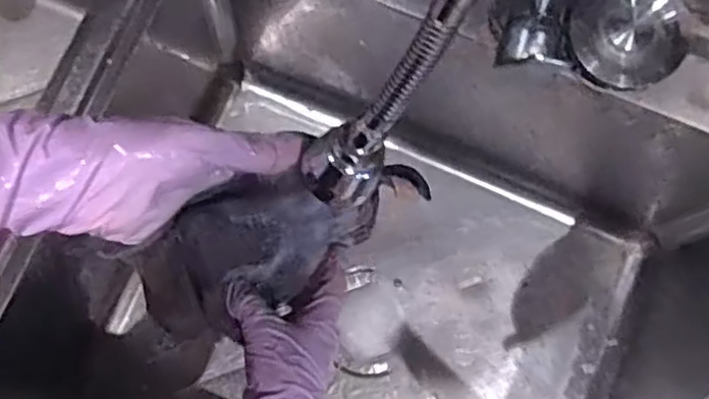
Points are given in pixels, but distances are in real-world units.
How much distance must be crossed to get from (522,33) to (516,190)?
0.315 meters

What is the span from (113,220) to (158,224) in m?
0.023

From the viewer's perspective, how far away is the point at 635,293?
741mm

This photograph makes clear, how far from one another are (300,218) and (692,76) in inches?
13.64

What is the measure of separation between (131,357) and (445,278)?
0.348 m

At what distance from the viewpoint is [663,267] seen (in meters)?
0.731

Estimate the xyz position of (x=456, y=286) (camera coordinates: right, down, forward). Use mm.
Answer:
(110, 96, 749)

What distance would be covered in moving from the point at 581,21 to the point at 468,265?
30.2 cm

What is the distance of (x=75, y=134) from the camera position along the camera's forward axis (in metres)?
0.329

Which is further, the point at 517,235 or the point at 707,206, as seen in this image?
the point at 517,235

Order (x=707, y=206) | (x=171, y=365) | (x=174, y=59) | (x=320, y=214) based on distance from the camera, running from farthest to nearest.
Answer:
(x=174, y=59) > (x=171, y=365) > (x=707, y=206) > (x=320, y=214)

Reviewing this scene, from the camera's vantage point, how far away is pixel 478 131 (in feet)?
2.378

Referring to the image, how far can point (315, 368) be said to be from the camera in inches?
17.25

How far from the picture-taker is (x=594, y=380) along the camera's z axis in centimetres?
71.8

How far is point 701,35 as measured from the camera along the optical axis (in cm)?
55.0

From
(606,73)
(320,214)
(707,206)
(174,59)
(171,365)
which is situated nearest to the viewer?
(320,214)

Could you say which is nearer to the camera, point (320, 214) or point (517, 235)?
point (320, 214)

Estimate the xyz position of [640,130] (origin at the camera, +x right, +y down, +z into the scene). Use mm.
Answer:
(232, -54, 583)

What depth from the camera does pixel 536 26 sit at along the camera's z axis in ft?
1.598

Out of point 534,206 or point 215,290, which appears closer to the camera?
point 215,290

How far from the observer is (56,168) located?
325mm

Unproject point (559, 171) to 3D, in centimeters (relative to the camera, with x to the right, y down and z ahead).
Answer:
(21.3, -2.7, 73.9)

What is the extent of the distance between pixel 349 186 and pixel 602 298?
0.480 m
